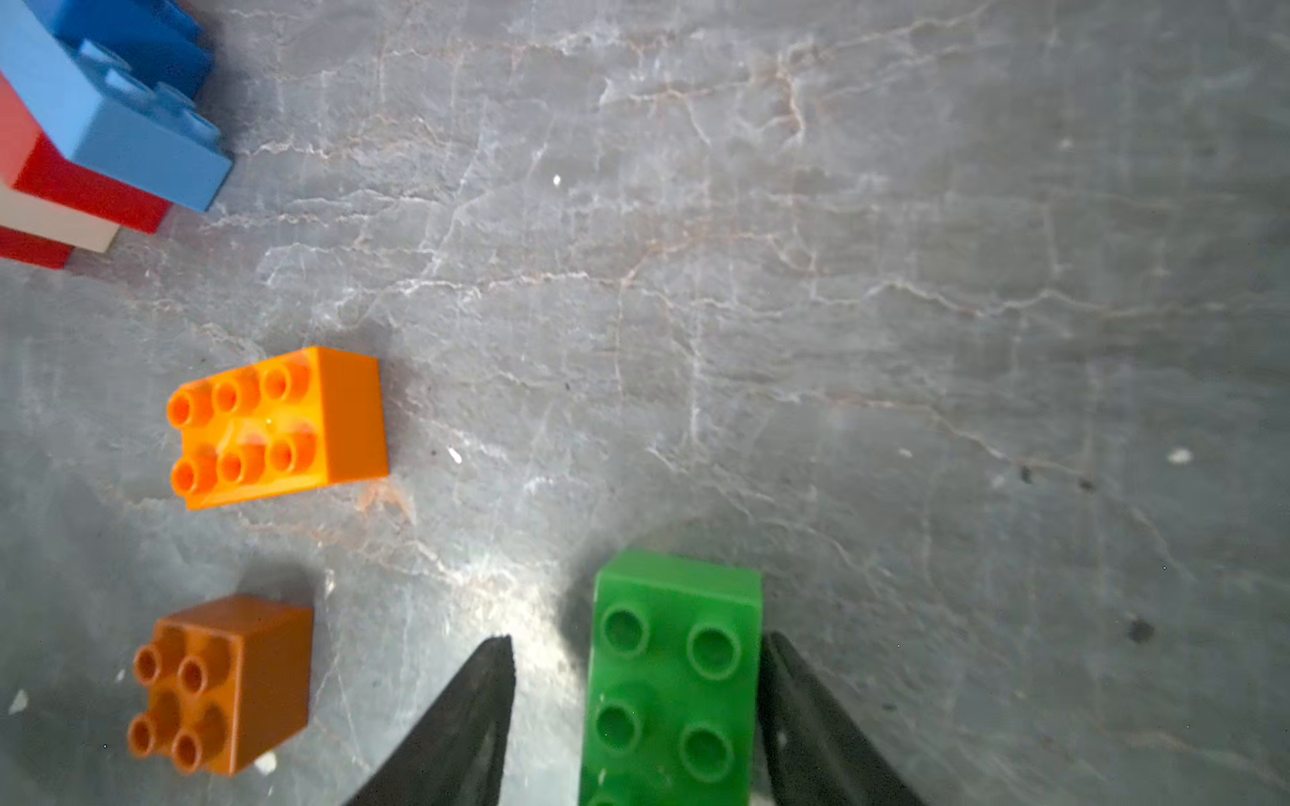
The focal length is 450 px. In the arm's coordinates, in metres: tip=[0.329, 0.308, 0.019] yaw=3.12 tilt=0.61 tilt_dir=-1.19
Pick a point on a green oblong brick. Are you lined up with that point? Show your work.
Green oblong brick: at (673, 669)
Spot straight below the gripper: (635, 659)
Error right in the picture ≈ 0.010 m
Error up in the picture ≈ 0.004 m
Picture right, in the arm's axes = (cos(yaw), sin(yaw)) = (cos(3.12), sin(3.12)) = (-1.000, 0.022)
Picture up, in the arm's axes = (-sin(yaw), cos(yaw)) = (-0.022, -1.000)
Move = error right × picture right + error up × picture up = 0.010 × (-1.000, 0.022) + 0.004 × (-0.022, -1.000) = (-0.010, -0.004) m
New position = tip + move = (0.329, 0.308) + (-0.010, -0.004) = (0.319, 0.304) m
Distance to move = √((-0.010)² + (-0.004)²) = 0.011 m
Lined up (within 0.02 m)? 0.011 < 0.02, so yes
